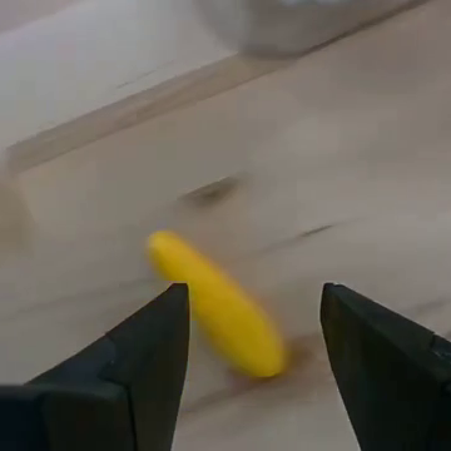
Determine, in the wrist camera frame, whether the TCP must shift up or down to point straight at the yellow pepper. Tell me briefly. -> Needs to go down.
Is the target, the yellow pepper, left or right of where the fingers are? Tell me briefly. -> Left, no doubt.
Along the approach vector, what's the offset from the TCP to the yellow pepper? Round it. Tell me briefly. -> 1in forward.
